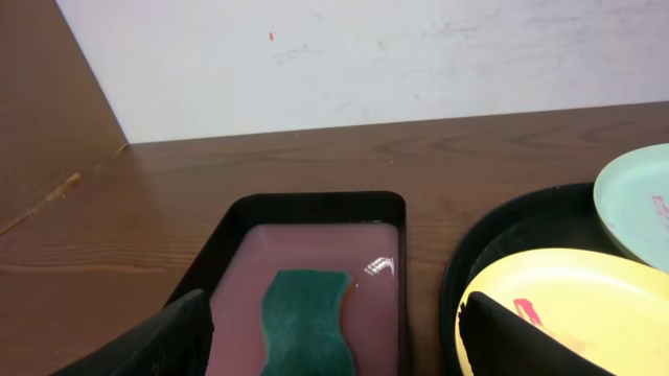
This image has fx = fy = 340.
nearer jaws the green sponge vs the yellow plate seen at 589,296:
The green sponge.
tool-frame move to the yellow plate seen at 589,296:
194 mm to the right; 115 mm down; 125 mm forward.
